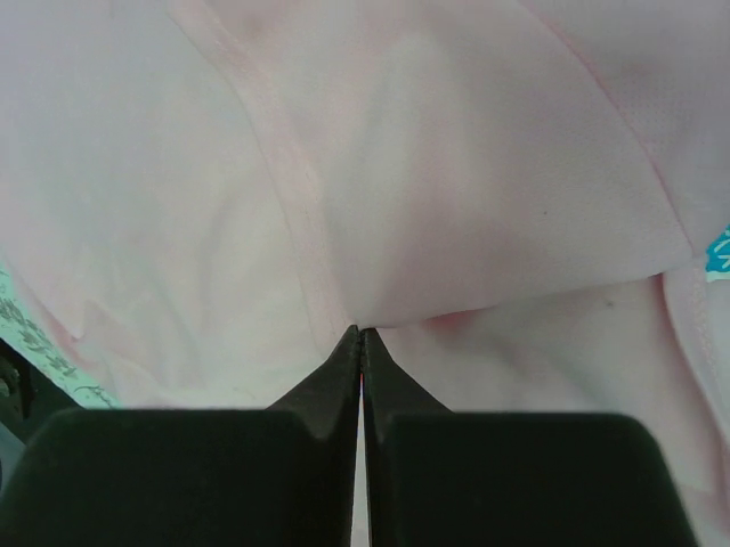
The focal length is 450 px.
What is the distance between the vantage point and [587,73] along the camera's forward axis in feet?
0.389

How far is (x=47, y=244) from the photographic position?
286 mm

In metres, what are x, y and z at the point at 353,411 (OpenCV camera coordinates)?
(-0.002, 0.023, 0.078)

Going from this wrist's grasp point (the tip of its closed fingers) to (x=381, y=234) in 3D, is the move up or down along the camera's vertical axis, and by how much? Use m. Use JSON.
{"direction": "up", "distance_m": 0.035}

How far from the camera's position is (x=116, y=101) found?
0.213 meters

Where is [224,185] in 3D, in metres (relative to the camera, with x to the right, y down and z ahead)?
(-0.063, -0.042, 0.200)

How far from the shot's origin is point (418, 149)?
0.483 ft

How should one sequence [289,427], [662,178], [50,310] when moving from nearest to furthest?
[289,427], [662,178], [50,310]

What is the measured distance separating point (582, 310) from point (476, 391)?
0.171ft

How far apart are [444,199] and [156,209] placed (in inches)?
6.04

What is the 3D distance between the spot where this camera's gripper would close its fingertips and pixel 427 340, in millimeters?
36

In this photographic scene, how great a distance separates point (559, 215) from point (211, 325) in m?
0.179

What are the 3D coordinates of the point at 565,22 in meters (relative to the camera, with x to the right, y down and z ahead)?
(0.053, -0.068, 0.117)

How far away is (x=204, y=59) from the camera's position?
0.182 meters

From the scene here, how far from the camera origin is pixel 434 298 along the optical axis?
0.162 m

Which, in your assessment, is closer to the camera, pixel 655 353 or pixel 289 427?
pixel 289 427

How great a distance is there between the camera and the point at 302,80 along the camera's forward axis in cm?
16.3

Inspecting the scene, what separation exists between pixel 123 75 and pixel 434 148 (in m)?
0.157

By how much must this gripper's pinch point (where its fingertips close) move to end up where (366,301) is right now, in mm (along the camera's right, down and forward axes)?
(2, -10, 28)

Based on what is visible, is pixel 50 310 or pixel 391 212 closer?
pixel 391 212

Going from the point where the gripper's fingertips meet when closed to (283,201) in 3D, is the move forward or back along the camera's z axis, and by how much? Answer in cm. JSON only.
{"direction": "forward", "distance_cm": 3.4}

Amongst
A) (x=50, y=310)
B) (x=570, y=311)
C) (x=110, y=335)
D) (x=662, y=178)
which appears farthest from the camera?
(x=50, y=310)

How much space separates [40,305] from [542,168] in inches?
13.62

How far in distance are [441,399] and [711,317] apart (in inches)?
3.76

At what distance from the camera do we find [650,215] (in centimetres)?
12.0

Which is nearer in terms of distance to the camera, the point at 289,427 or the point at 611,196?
the point at 289,427

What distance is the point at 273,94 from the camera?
17.1 centimetres
